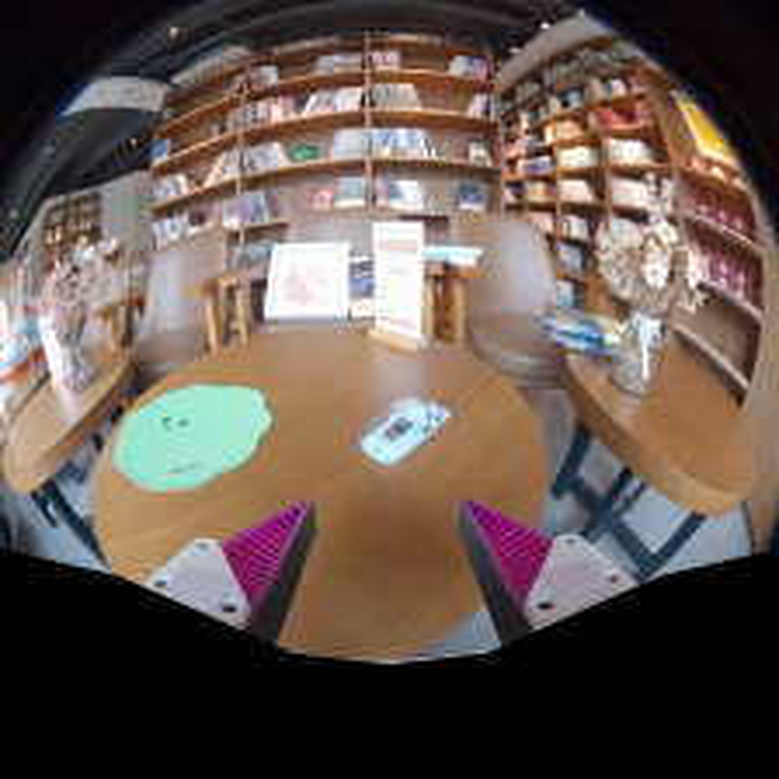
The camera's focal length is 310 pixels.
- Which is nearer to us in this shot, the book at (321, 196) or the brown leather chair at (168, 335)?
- The brown leather chair.
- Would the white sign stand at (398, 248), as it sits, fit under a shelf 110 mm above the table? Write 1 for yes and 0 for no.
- 0
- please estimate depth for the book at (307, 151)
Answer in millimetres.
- 1584 mm.
